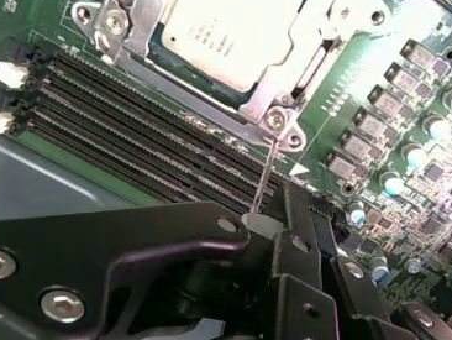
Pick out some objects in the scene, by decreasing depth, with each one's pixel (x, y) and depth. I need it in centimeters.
1. cylindrical capacitor: [378, 266]; 22.7 cm
2. cylindrical capacitor: [356, 213]; 21.3 cm
3. black memory slot: [141, 151]; 20.7 cm
4. cylindrical capacitor: [392, 183]; 20.5 cm
5. black memory slot: [141, 134]; 20.3 cm
6. black memory slot: [45, 126]; 20.1 cm
7. cylindrical capacitor: [413, 153]; 19.8 cm
8. black memory slot: [98, 82]; 19.3 cm
9. cylindrical capacitor: [437, 127]; 19.3 cm

